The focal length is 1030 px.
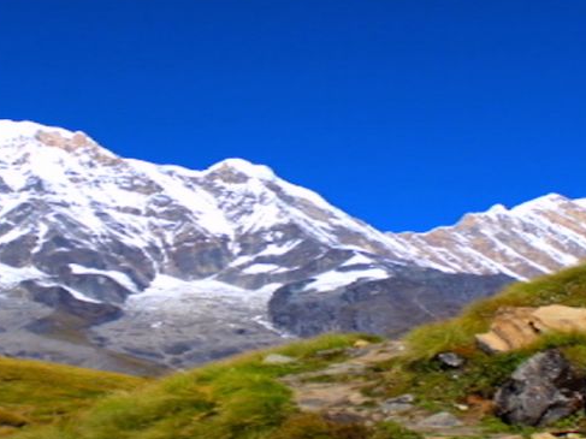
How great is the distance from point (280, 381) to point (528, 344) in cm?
520

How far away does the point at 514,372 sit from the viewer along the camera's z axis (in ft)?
59.3

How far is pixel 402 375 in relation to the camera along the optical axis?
67.6 feet

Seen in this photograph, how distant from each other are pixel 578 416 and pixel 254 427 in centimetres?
524

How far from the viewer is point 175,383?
19.5 metres

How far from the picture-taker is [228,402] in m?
17.5

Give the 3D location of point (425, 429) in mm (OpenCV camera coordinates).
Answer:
(2197, 3503, 17053)

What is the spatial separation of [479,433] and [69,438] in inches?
261

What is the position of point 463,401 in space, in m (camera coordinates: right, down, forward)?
(3.10, 3.30, 18.67)

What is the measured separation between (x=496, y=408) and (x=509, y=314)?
4392 millimetres

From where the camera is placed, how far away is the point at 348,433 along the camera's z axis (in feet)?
52.2

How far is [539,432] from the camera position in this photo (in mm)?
16234

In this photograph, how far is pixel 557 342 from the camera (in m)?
18.9

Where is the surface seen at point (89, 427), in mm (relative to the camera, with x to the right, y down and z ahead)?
(-3366, 3449, 16931)

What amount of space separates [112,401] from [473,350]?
24.1 feet

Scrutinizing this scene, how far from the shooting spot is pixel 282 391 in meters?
19.0

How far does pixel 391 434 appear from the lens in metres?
16.3
